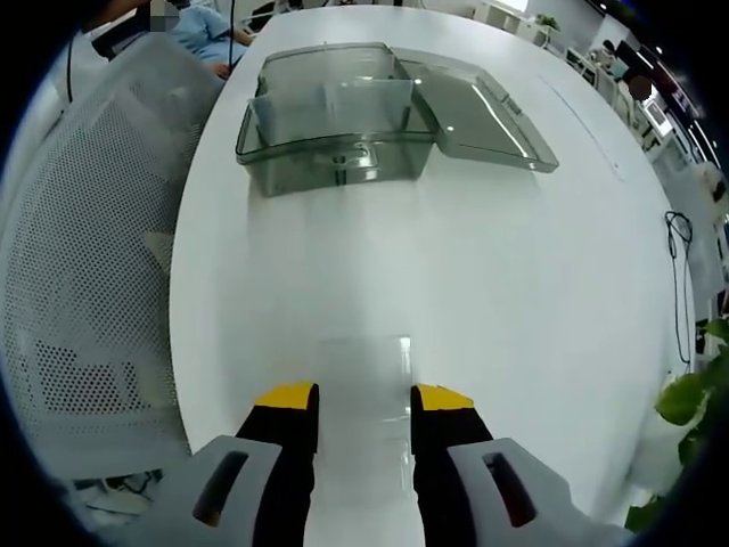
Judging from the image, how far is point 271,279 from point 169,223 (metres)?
~0.117 metres

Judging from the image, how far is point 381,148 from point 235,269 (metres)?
~0.113 metres

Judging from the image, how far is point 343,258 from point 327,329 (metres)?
~0.042 metres

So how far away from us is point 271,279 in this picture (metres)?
~0.135 metres

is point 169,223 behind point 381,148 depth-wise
yes

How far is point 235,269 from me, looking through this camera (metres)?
~0.136 metres

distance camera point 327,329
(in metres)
~0.129 metres

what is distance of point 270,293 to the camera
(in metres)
~0.133 metres

